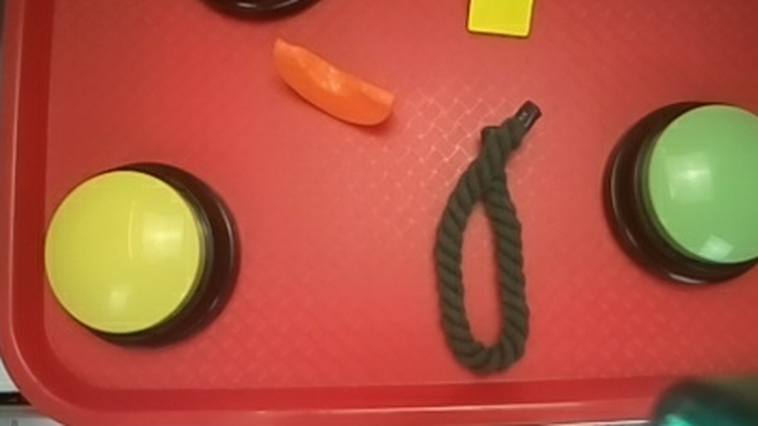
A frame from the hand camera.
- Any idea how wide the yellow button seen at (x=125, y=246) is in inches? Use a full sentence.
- Measured across, the yellow button seen at (x=125, y=246) comes to 2.8 inches.
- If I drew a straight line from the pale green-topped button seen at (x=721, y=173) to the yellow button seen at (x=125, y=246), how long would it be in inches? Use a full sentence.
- The 3D distance between the pale green-topped button seen at (x=721, y=173) and the yellow button seen at (x=125, y=246) comes to 10.3 inches.
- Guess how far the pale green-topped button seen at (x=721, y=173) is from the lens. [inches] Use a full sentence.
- Along the camera's viewing axis, the pale green-topped button seen at (x=721, y=173) is 10.6 inches out.
